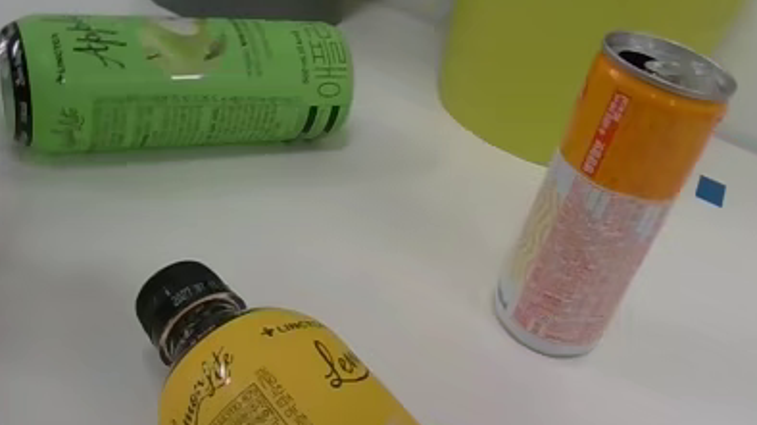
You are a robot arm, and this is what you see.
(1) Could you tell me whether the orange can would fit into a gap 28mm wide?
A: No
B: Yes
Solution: A
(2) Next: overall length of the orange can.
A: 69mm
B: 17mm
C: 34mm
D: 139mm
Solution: D
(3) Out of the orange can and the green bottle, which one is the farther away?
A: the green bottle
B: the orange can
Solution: A
